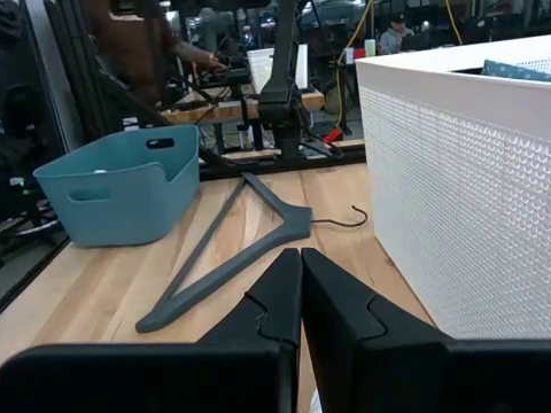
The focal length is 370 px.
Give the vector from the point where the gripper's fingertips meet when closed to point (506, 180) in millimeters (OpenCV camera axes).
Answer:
(107, -32, 79)

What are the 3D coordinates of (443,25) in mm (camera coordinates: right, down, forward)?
(2099, -2256, 4627)

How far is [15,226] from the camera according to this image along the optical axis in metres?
2.880

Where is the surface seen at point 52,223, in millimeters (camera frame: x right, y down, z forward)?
(-1702, 127, 2807)

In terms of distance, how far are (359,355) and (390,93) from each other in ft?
0.993

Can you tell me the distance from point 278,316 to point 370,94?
35.8 cm

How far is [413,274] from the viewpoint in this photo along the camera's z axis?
1.200ft

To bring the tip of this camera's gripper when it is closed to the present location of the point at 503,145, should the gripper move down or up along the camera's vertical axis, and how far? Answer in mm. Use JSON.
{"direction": "up", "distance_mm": 49}

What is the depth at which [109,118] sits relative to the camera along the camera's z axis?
2.476 ft

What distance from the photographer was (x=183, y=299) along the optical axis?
40.2 cm

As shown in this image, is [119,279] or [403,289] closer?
[403,289]

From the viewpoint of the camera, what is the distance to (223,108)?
1772 millimetres

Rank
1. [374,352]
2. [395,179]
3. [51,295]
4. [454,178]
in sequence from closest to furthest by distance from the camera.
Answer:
[374,352]
[454,178]
[395,179]
[51,295]

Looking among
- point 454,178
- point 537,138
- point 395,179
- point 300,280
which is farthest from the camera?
point 395,179

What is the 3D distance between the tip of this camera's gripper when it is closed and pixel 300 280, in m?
0.025

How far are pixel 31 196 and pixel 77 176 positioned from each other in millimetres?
455

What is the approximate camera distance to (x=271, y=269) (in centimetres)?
9.0

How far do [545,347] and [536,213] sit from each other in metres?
0.166

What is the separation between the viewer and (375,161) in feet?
1.368

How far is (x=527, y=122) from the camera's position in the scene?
0.162m

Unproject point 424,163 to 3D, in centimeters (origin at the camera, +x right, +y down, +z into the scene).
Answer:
(11.5, -3.3, 28.7)

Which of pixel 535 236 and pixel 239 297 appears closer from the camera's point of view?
pixel 535 236

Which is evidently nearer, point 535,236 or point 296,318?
point 296,318

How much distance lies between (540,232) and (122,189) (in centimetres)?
45.9

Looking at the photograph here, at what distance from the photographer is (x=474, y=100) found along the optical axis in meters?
0.198

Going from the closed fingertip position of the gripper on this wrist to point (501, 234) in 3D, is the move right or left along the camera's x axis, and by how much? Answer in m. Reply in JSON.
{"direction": "right", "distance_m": 0.115}

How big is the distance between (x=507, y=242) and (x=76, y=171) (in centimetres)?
60.6
